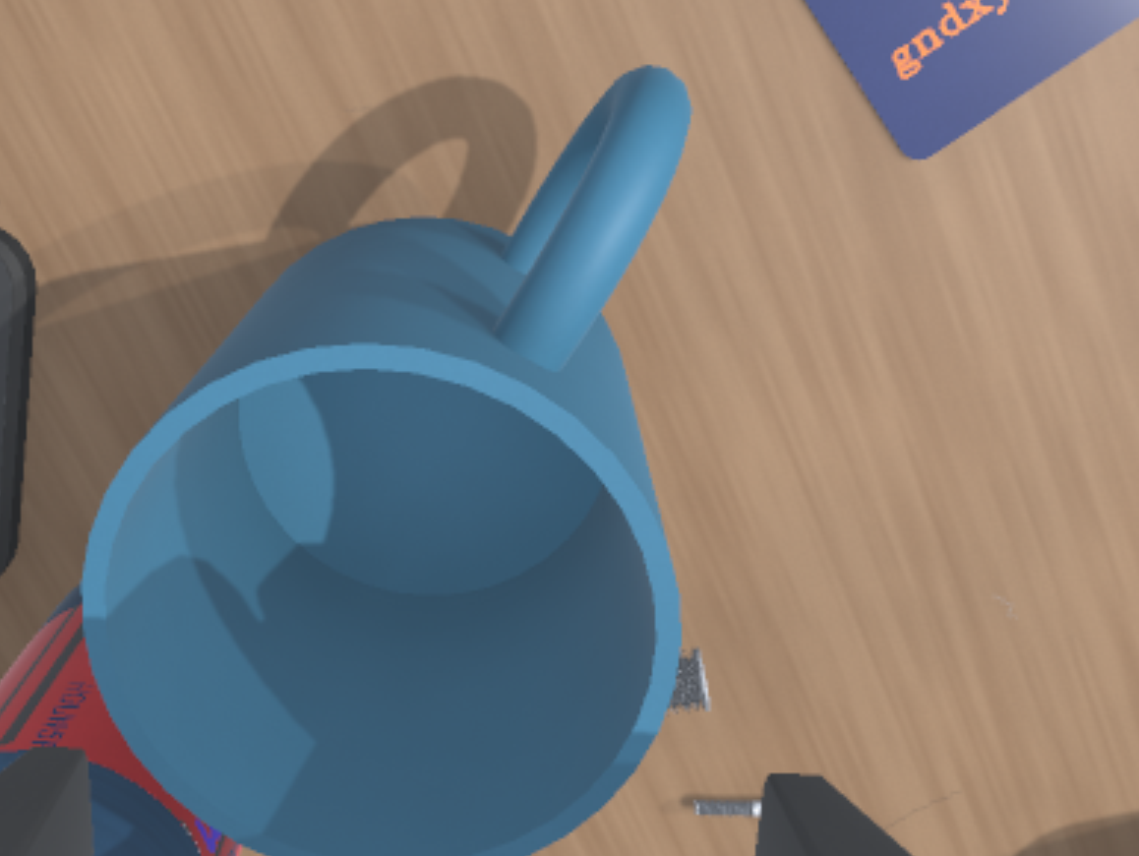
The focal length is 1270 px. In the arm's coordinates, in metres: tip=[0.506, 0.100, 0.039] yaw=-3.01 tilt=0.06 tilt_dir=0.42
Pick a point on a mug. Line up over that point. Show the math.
Mug: at (408, 538)
Spot straight below the gripper: (460, 518)
Error right in the picture ≈ -0.009 m
Error up in the picture ≈ -0.005 m
Picture right, in the arm's axes = (cos(yaw), sin(yaw)) = (cos(-3.01), sin(-3.01)) = (-0.991, -0.131)
Picture up, in the arm's axes = (-sin(yaw), cos(yaw)) = (0.131, -0.991)
Move = error right * picture right + error up * picture up = -0.009 * (-0.991, -0.131) + (-0.005) * (0.131, -0.991) = (0.008, 0.006) m
New position = tip + move = (0.506, 0.100) + (0.008, 0.006) = (0.514, 0.106) m
Length of the move = sqrt(0.008^2 + 0.006^2) = 0.010 m
Lined up already (within 0.02 m)? 0.010 < 0.02, so yes
